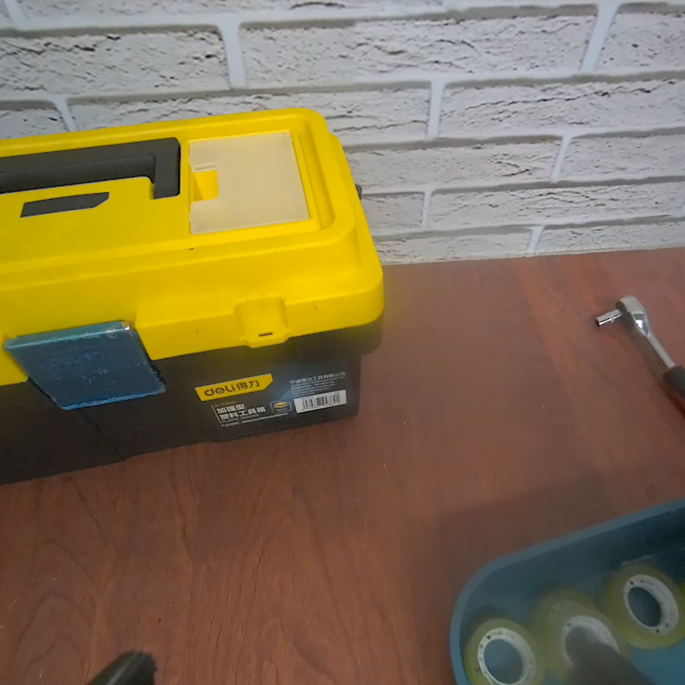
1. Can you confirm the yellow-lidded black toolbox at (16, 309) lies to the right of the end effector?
No.
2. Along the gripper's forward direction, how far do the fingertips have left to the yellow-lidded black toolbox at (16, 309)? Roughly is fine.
Around 17cm.
